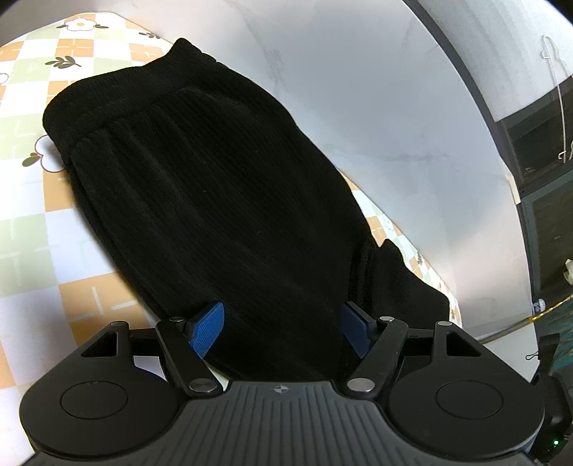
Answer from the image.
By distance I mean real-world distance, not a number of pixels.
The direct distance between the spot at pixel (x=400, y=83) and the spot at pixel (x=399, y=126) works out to 0.071m.
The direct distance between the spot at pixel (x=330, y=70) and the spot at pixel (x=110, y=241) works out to 0.341m.
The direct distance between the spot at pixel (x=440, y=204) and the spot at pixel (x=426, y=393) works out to 0.505m.
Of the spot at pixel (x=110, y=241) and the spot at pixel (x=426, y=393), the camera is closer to the spot at pixel (x=426, y=393).
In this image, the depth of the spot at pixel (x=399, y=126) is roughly 0.356m.
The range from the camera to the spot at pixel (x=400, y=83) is 0.303m.
